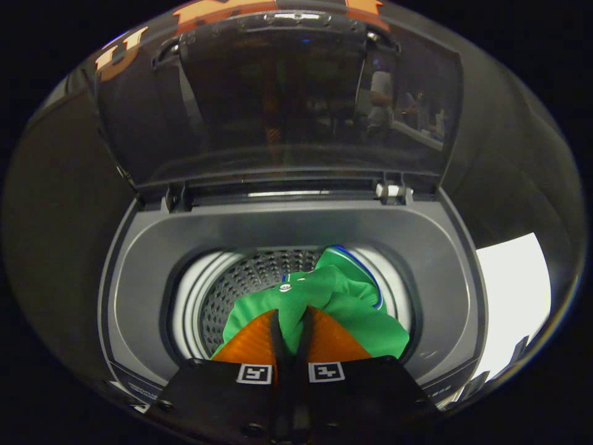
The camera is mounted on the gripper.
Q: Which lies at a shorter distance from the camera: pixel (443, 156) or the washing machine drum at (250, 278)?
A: Pixel (443, 156).
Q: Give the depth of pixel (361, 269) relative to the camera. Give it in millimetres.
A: Approx. 226 millimeters.
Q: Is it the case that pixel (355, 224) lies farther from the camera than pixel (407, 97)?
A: Yes.
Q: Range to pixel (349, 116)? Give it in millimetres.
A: Approx. 156 millimeters.
